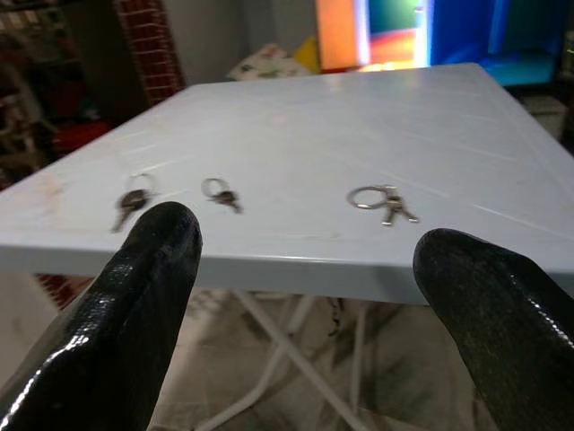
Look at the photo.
lens-to-point [196, 259] distance	4 in.
point [222, 411] z distance from camera	36 in.
point [283, 165] / point [92, 224] distance	10 in.
distance from point [421, 71] to point [222, 411]	38 in.
point [318, 148] depth (from camera)	20 in.
true distance point [318, 148] to point [429, 171]	7 in.
